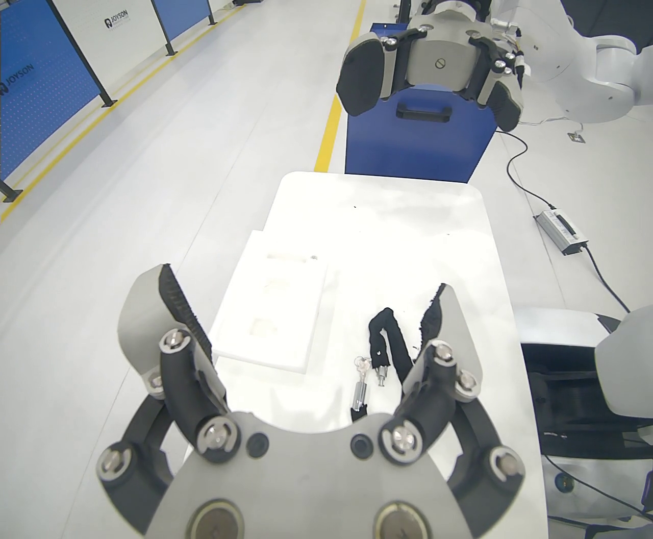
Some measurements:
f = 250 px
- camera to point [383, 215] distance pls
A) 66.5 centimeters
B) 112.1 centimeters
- A) 66.5 centimeters
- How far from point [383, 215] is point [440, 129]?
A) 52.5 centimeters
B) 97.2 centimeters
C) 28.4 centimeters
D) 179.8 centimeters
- C) 28.4 centimeters
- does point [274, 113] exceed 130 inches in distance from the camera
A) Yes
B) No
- B) No
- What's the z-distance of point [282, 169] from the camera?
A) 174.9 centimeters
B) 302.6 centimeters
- A) 174.9 centimeters
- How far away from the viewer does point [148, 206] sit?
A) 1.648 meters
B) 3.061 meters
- A) 1.648 meters
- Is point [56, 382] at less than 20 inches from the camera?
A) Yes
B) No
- B) No
